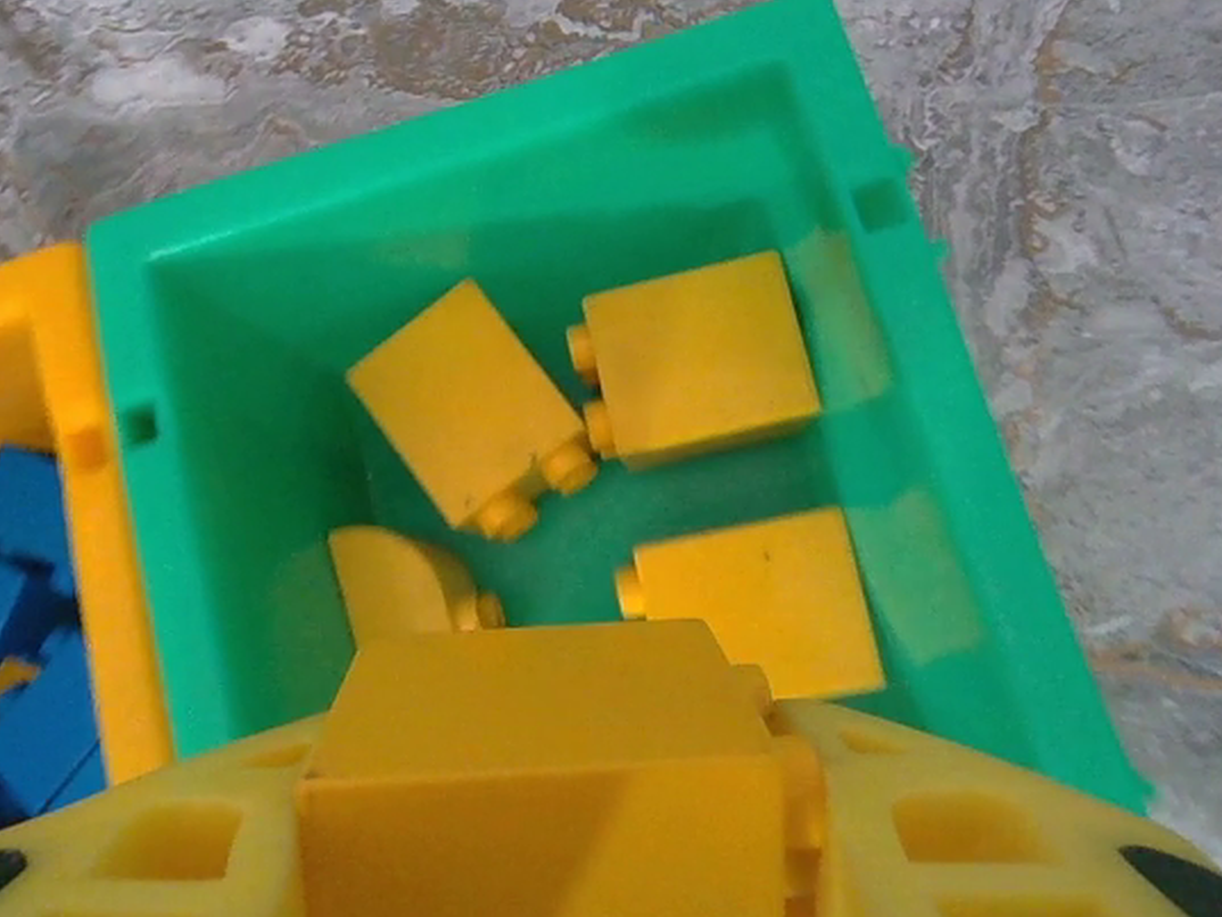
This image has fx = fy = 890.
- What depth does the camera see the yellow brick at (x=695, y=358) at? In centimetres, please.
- 16.6 cm from the camera.
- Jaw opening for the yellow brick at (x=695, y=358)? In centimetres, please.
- My estimate is 3.8 cm.
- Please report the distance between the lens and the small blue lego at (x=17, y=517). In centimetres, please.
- 18.3 cm, roughly.
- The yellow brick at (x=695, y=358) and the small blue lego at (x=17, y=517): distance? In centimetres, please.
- approx 14.3 cm
